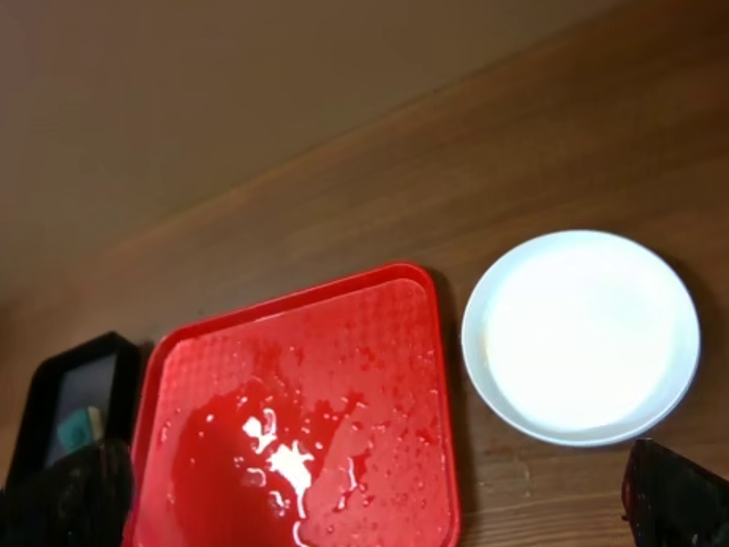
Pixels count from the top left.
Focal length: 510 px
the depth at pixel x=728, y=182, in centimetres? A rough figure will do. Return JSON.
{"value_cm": 44}
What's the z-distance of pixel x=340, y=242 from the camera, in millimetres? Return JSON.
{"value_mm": 631}
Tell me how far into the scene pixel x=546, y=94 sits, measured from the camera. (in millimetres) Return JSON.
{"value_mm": 578}
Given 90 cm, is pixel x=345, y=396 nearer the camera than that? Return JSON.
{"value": true}
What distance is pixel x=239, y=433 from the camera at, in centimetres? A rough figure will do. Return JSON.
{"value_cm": 57}
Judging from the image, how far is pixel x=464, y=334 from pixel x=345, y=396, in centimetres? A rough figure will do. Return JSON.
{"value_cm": 15}
